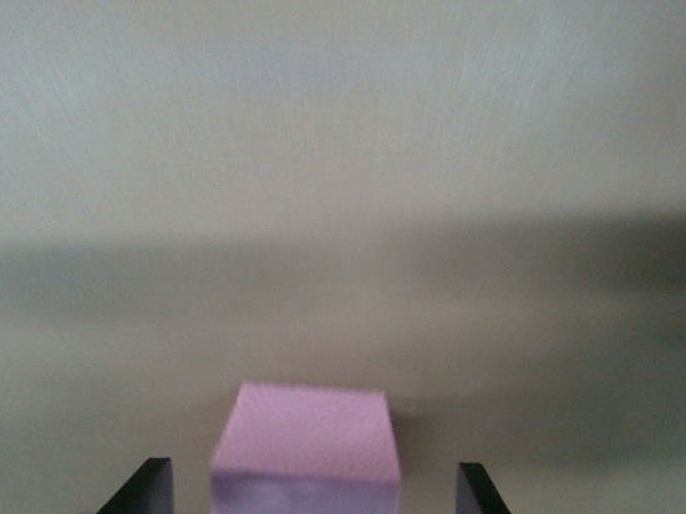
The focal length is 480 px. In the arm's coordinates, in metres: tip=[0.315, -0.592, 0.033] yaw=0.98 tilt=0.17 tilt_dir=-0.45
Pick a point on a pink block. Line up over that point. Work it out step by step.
Pink block: at (306, 478)
Going straight down, the gripper lands at: (315, 486)
Gap right in the image ~ -0.003 m
Gap up in the image ~ 0.016 m
Image right, in the arm's axes = (cos(yaw), sin(yaw)) = (cos(0.98), sin(0.98)) = (0.557, 0.830)
Image up, in the arm's axes = (-sin(yaw), cos(yaw)) = (-0.830, 0.557)
Move = gap right * image right + gap up * image up = -0.003 * (0.557, 0.830) + 0.016 * (-0.830, 0.557) = (-0.015, 0.006) m
Target = tip + move = (0.315, -0.592) + (-0.015, 0.006) = (0.300, -0.586) m
Length of the move = sqrt((-0.015)**2 + 0.006**2) = 0.016 m
Lined up before moving (within 0.02 m)? 0.016 < 0.02, so yes
